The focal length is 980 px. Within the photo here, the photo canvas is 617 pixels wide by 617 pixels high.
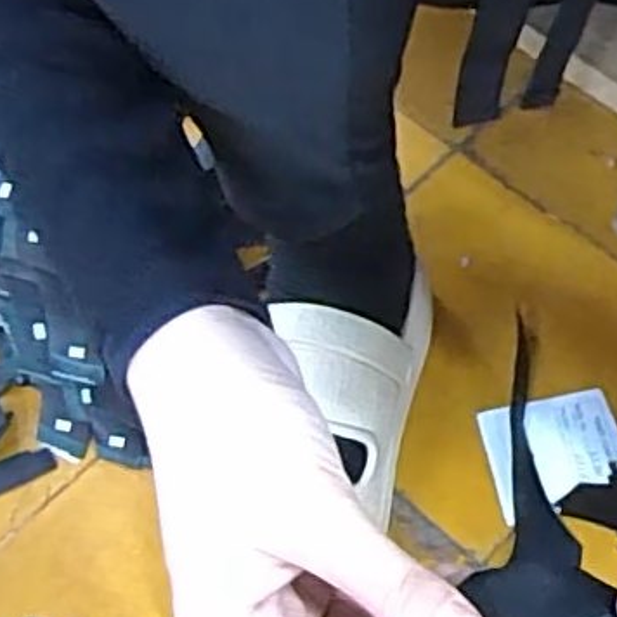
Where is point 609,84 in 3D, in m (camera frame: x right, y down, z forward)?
(0.156, -0.114, 0.520)

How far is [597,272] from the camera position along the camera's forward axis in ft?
1.91

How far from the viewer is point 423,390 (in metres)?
0.55

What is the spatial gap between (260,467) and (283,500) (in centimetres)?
1.2

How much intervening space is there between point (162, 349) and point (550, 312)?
1.126ft

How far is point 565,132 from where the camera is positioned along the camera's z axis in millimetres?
641

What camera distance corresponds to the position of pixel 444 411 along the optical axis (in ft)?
1.79

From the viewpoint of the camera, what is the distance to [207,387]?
26.9 cm

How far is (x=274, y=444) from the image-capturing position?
260 millimetres

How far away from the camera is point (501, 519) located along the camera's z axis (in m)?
0.50

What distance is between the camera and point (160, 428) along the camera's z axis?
0.28m

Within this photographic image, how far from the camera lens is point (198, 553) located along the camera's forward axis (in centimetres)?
26.1

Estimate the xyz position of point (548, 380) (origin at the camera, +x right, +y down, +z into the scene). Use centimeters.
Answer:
(13.6, 4.0, 54.6)

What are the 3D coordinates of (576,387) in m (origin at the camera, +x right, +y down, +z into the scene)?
(0.152, 0.044, 0.544)
